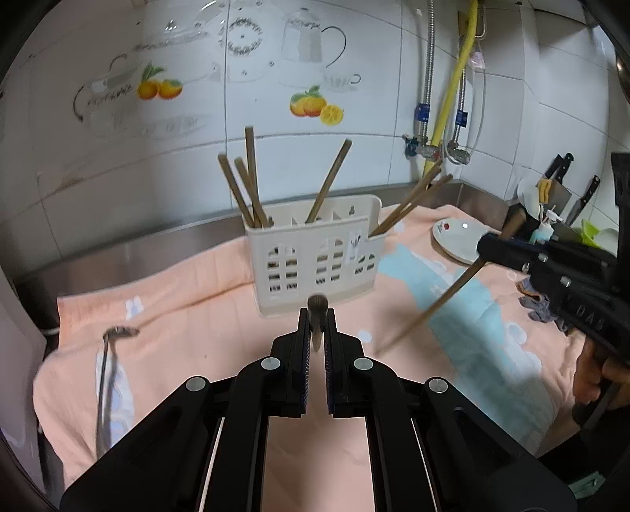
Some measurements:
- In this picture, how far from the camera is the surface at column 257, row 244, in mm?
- around 263 mm
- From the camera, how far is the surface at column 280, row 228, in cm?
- around 25.9 cm
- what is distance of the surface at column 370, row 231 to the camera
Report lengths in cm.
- around 36.6 cm
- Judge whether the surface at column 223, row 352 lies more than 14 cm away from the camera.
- yep
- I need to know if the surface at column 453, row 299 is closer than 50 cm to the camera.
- yep
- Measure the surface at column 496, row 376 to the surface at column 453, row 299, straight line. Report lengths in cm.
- around 16.4 cm
